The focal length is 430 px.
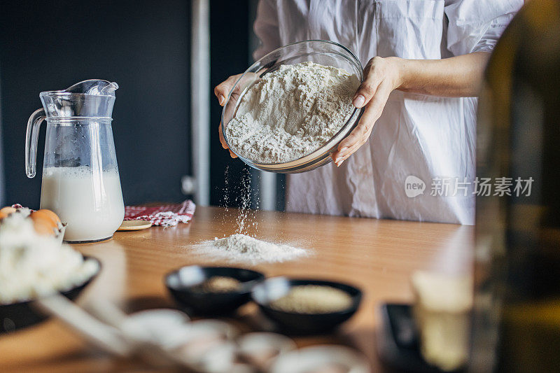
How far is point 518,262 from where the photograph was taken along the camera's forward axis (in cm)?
24

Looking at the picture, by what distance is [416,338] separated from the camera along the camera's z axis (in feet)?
0.92

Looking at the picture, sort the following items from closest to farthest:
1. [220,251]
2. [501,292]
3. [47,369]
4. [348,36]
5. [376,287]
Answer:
[501,292] → [47,369] → [376,287] → [220,251] → [348,36]

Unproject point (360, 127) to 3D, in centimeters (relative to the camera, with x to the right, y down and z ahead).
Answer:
(13, -10, 69)

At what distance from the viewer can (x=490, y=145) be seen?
0.82ft

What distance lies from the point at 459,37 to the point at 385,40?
0.60ft

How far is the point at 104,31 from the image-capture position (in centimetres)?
214

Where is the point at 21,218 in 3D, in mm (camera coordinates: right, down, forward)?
(-336, 42, 555)

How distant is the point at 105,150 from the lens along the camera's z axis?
0.72 metres

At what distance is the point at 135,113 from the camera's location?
2217 mm

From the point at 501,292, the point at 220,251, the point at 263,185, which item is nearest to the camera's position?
the point at 501,292

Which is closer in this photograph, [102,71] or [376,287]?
[376,287]

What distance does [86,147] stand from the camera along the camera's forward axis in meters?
0.69

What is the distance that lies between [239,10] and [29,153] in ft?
5.19

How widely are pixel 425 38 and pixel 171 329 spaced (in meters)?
1.06

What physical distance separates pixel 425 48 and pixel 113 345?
108cm

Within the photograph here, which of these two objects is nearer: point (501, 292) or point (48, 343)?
point (501, 292)

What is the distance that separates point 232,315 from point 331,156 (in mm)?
380

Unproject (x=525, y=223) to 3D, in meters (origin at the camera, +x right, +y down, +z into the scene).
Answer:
(0.14, 0.02, 0.25)

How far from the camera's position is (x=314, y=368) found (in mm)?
258

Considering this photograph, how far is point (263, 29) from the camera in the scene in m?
1.34

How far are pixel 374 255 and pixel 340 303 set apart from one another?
302 millimetres

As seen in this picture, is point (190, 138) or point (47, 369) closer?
point (47, 369)
